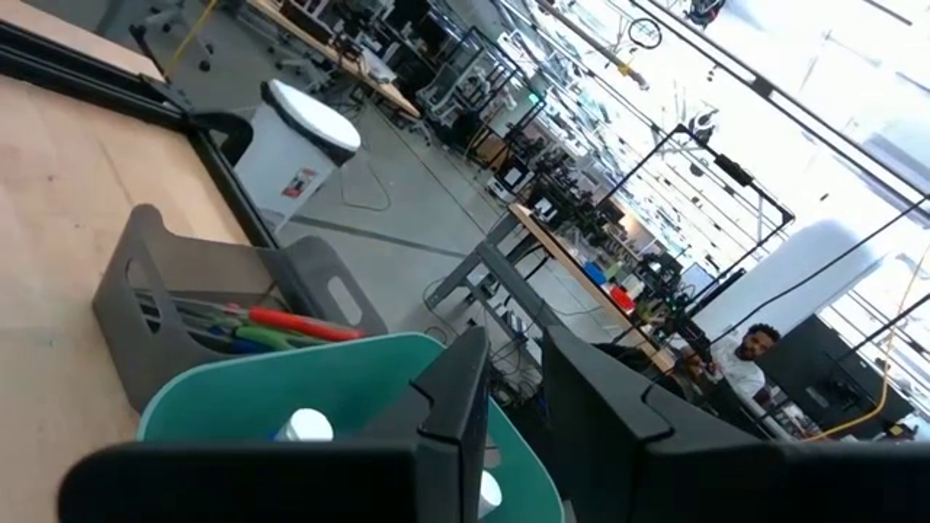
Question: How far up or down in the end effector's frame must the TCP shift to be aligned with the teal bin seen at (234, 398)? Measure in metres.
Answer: down: 0.096 m

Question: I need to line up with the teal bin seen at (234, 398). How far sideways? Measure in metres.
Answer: left: 0.133 m

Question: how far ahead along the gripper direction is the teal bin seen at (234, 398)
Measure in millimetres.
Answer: 109 mm

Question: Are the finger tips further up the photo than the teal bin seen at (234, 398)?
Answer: yes

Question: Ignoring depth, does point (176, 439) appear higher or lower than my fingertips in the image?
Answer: lower

